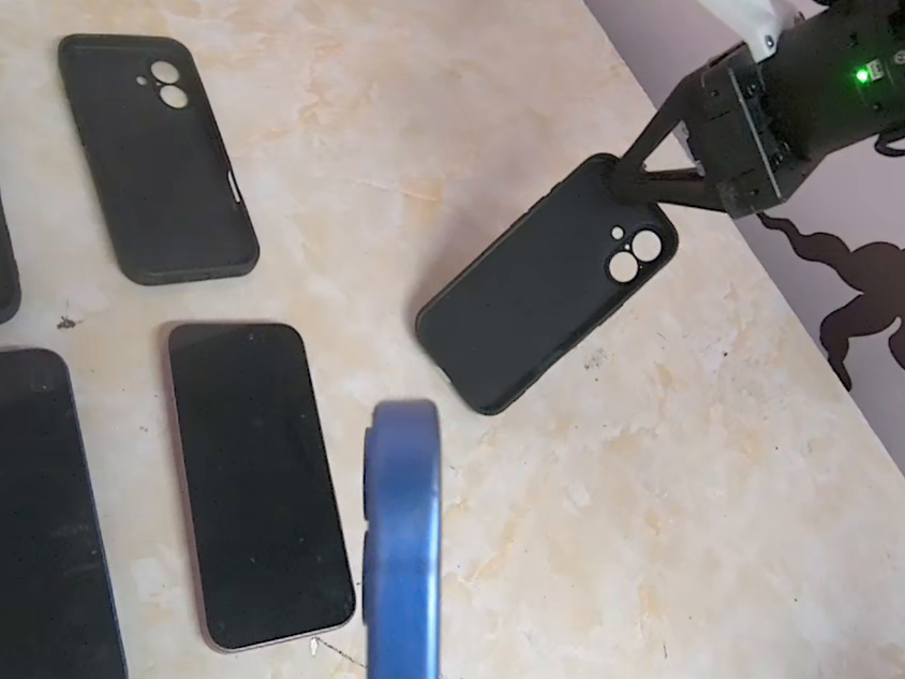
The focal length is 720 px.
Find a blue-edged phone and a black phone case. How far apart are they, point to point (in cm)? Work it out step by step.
Blue-edged phone: pixel (402, 443), depth ≈ 7.4 cm
Black phone case: pixel (180, 229), depth ≈ 38.2 cm
Gap across the image ≈ 14.2 cm
Depth gap = 38.2 - 7.4 = 30.8 cm
Distance = sqrt(gap across the image^2 + depth gap^2) = sqrt(14.2^2 + 30.8^2) = 33.9 cm
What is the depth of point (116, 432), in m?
0.326
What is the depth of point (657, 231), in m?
0.412
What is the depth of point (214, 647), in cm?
30.3
